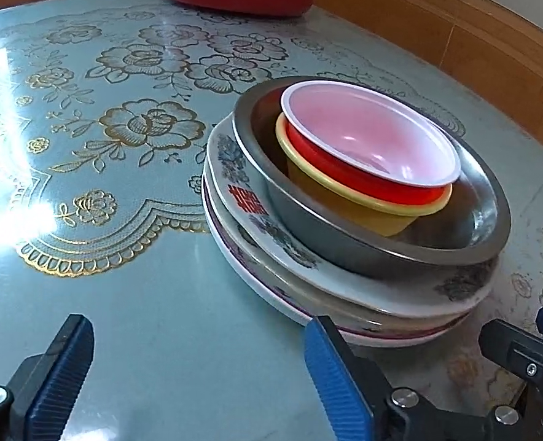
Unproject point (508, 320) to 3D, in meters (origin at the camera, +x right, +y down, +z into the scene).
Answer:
(0.196, 0.078, 0.254)

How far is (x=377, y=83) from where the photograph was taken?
20.56 inches

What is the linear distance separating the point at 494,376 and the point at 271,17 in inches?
27.81

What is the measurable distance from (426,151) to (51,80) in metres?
0.389

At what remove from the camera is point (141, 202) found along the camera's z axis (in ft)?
0.833

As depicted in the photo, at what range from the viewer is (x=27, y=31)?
0.466 meters

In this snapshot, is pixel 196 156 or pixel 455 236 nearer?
pixel 455 236

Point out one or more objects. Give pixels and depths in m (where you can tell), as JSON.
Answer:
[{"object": "steel bowl", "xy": [322, 221], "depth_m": 0.167}, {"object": "yellow bowl", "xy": [360, 212]}]

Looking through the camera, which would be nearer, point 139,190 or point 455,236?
point 455,236

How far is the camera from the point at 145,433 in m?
0.150

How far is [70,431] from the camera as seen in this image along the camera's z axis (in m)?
0.139

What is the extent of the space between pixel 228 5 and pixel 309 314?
630 mm

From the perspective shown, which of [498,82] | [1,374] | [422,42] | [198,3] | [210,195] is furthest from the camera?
[422,42]

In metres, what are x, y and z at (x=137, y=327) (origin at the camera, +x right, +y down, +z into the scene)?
(-0.071, 0.058, 0.189)

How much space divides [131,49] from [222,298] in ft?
1.294

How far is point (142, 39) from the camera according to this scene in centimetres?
48.3

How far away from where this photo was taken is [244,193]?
199mm

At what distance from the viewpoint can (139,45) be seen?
0.462m
